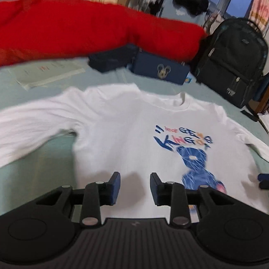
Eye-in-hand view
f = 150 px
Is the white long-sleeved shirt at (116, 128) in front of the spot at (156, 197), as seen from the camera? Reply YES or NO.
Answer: NO
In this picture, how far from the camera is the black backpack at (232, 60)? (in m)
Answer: About 0.524 m from the camera.
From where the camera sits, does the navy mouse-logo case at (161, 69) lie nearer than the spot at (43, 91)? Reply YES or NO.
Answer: NO
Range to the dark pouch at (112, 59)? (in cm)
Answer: The dark pouch at (112, 59) sits about 42.7 cm away.
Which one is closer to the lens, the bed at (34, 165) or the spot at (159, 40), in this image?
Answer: I'd say the bed at (34, 165).
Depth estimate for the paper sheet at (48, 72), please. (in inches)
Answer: It's roughly 13.4 in from the lens.
